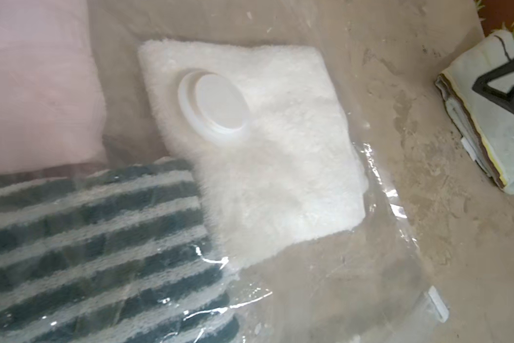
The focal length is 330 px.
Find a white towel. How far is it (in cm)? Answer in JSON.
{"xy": [284, 184], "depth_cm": 23.0}
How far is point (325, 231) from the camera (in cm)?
24.9
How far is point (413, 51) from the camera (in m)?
0.436
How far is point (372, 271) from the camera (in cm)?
30.9
